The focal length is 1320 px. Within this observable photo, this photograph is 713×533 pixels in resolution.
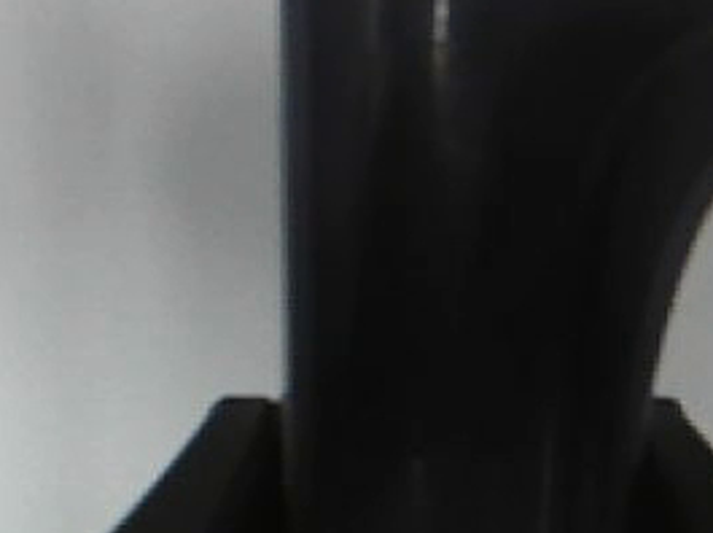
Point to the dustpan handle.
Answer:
(450, 232)

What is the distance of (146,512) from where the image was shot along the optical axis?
9.7 centimetres

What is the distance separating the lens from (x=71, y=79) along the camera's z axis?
0.536ft

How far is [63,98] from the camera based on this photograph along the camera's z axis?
16.5cm

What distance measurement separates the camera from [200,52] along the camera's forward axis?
0.529 ft

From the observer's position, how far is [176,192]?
0.170 m

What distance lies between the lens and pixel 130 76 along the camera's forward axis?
16.3 centimetres

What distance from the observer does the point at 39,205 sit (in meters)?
0.171

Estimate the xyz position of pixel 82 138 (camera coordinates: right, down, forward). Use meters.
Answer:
(-0.034, -0.016, 0.167)

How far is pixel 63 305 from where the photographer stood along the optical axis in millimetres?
177

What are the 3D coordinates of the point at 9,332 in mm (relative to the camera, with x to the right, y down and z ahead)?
(-45, 8, 179)
